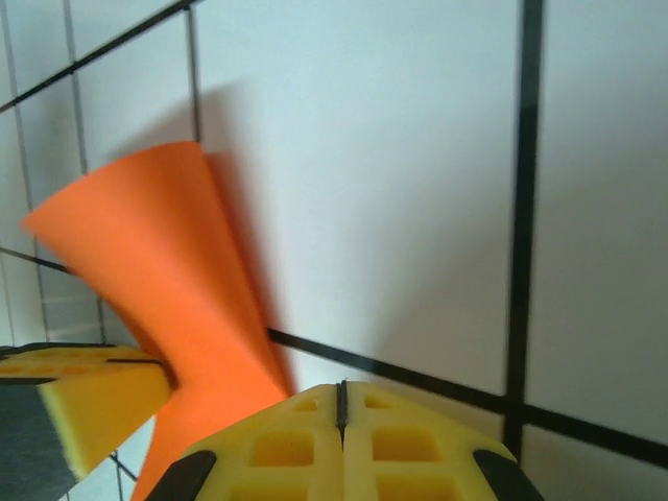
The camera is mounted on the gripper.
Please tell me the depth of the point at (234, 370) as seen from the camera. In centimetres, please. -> 12.8 centimetres.
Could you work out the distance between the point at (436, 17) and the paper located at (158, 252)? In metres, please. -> 0.093 metres.
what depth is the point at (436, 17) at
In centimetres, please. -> 7.6 centimetres.
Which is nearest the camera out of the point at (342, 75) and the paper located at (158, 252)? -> The point at (342, 75).
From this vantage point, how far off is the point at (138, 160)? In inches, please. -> 4.4 inches.
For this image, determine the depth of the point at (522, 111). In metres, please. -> 0.069 metres.
